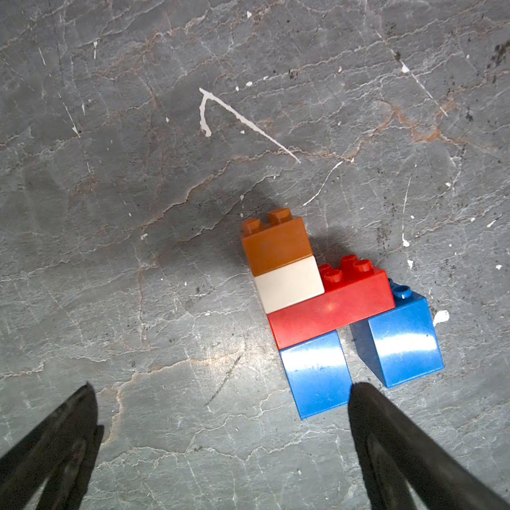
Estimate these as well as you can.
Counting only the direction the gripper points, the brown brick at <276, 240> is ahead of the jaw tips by 6.3 centimeters.
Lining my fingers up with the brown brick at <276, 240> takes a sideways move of 2.4 centimeters right.
